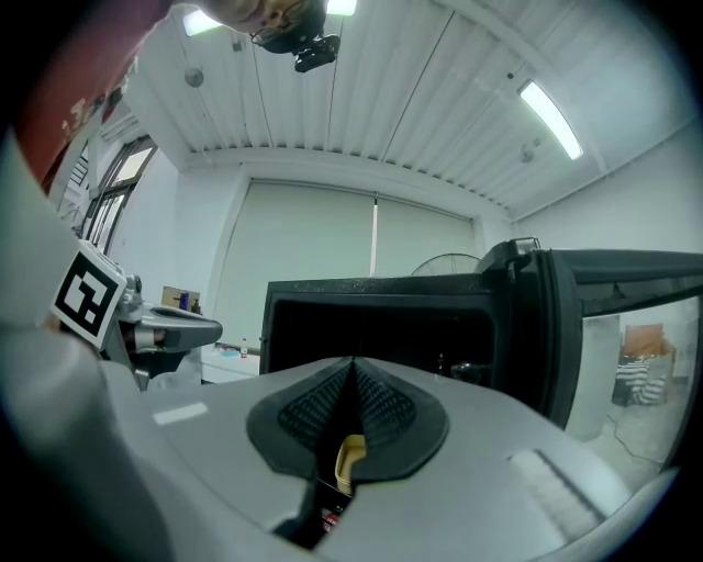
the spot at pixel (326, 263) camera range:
1.85 metres
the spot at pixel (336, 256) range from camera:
1.89 metres
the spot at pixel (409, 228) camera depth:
2.14 metres
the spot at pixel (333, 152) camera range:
1.83 metres
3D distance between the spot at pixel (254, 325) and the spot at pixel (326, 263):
1.04 metres
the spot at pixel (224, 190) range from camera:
1.60 metres
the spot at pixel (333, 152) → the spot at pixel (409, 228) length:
1.43 metres
